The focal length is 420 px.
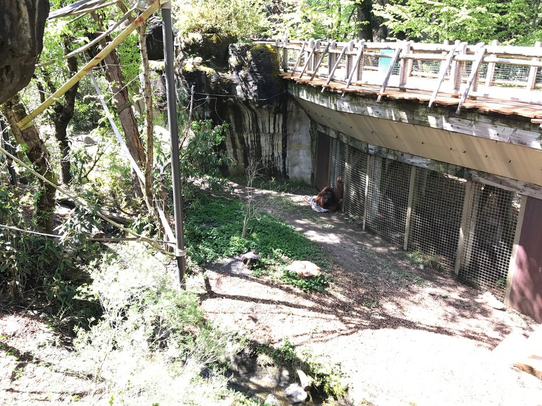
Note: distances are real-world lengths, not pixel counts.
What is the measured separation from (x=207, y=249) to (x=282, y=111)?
7.31m

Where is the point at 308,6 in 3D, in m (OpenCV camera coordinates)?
(1.71, -8.92, 18.95)

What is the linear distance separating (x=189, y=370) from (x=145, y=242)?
3.03m

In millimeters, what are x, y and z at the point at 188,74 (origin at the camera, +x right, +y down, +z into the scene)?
(-3132, -4862, 15805)

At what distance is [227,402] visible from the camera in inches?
248

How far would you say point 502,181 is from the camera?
8.94 m

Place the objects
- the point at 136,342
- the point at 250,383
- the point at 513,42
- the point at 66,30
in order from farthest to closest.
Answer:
the point at 513,42 > the point at 250,383 > the point at 66,30 > the point at 136,342

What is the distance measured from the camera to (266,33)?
19484mm

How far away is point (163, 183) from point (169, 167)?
151 centimetres

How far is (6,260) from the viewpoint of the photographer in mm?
8000

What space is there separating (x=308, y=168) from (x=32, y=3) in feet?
50.3

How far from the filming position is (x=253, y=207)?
1212cm

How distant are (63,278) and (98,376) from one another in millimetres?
3896

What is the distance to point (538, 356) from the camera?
7.20 m

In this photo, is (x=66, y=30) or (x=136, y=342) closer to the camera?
(x=136, y=342)

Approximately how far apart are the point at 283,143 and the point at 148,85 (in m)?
10.8

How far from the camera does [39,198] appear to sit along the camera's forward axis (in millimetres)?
8906

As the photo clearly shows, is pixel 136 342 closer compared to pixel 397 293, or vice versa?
pixel 136 342

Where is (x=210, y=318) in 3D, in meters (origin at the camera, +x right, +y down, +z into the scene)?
(-1.24, 2.37, 8.62)

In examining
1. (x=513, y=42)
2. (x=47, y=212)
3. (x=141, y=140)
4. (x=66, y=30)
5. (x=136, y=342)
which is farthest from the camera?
(x=513, y=42)

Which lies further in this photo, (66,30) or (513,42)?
(513,42)

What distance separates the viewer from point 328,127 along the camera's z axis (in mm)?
14922

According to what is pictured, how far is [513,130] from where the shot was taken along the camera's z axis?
24.9 ft
